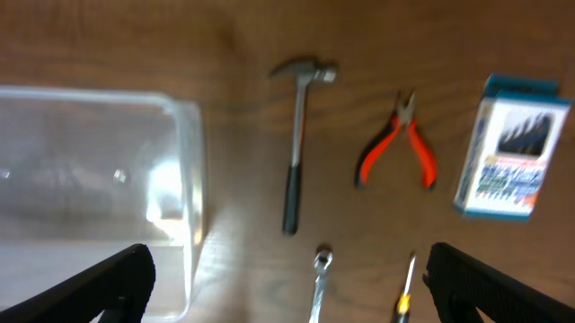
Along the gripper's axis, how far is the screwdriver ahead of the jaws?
6.8 in

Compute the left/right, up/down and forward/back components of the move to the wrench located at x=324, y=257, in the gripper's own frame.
1.8 in to the right, then 6.7 in down, then 7.4 in forward

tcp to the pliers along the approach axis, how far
8.4 in

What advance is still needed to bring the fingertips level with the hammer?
8.4 in

